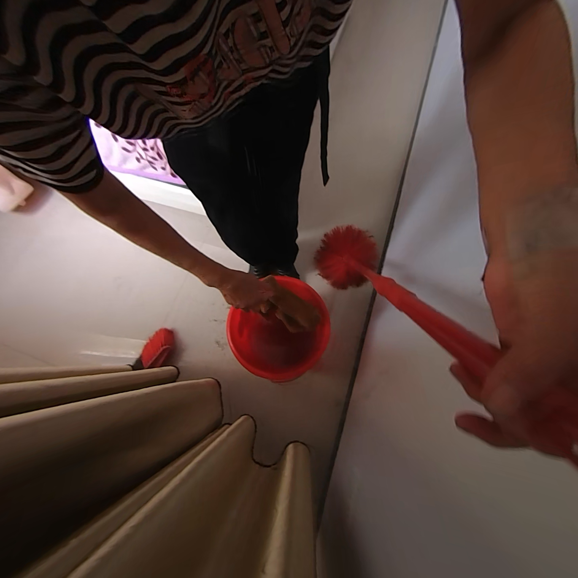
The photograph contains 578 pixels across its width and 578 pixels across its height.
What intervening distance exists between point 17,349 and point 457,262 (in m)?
1.812

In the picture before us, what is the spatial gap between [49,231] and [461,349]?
1.793 metres

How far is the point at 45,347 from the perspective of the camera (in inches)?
49.02

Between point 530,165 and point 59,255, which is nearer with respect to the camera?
point 530,165

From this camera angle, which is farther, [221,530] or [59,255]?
[59,255]

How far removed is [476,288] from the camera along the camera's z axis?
0.544 meters

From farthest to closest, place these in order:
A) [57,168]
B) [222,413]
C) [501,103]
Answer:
1. [222,413]
2. [57,168]
3. [501,103]

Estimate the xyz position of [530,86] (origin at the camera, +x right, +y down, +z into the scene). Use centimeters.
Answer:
(16.6, -13.9, 16.9)

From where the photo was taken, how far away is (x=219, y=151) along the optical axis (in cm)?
44.5

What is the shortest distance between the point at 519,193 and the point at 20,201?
1800 millimetres

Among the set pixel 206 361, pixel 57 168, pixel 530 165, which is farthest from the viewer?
pixel 206 361

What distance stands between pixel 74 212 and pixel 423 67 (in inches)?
82.24

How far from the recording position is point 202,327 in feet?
3.403

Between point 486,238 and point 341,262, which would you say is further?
point 341,262

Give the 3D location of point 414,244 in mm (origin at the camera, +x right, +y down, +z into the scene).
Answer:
(399, -141, 782)

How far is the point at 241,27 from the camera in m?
0.201

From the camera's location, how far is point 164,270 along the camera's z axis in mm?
1150

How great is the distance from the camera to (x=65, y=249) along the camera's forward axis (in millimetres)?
1286

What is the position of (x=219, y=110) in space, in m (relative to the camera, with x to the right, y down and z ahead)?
(-0.081, -0.208, 0.286)

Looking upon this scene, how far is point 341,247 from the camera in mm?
994

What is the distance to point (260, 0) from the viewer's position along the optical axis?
18.3cm

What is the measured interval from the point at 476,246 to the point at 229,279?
553 millimetres

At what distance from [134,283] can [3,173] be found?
0.744 meters
